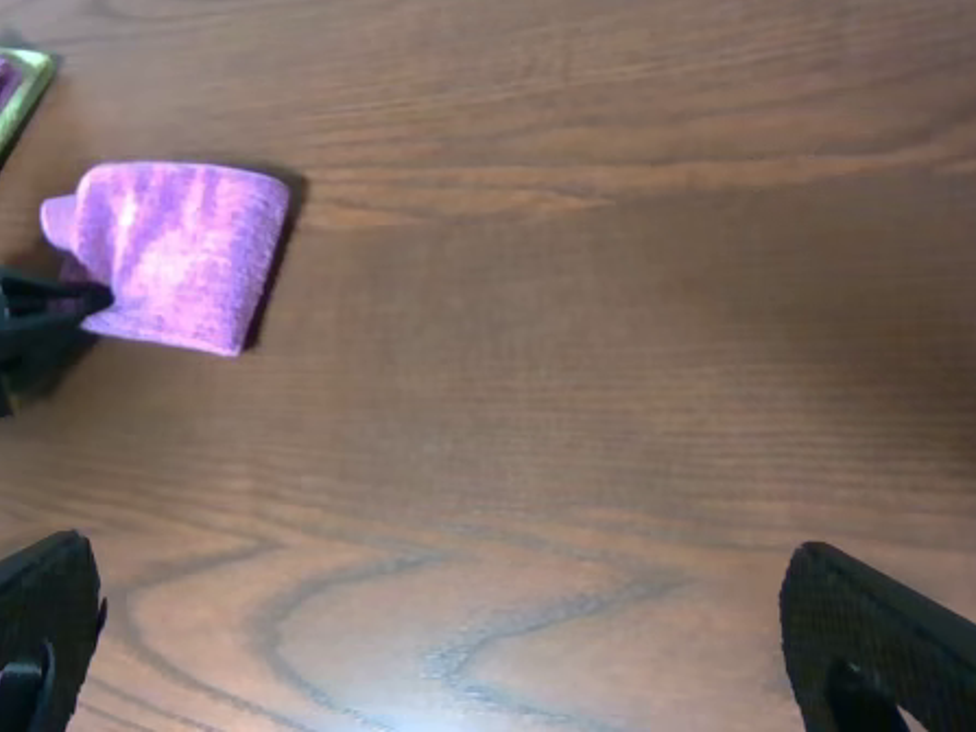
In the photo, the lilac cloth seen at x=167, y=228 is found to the left of the gripper.
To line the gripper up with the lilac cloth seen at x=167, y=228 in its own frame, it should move 159 mm to the left and 43 mm down.
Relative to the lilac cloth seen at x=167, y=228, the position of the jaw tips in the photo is lower.
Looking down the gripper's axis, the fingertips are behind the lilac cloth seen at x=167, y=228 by 329 mm.
